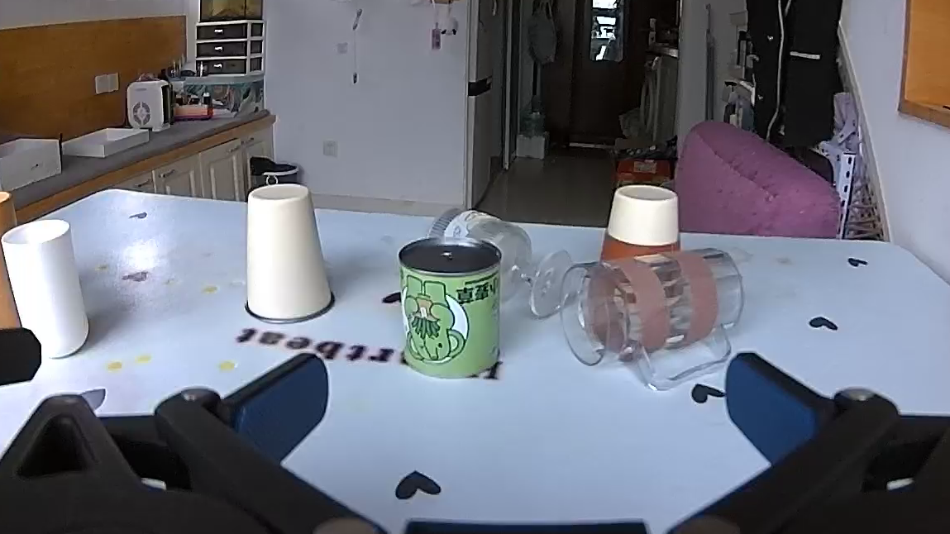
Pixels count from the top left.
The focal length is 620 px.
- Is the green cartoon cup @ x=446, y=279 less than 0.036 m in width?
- no
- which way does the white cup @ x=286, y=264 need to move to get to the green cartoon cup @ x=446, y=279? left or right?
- right
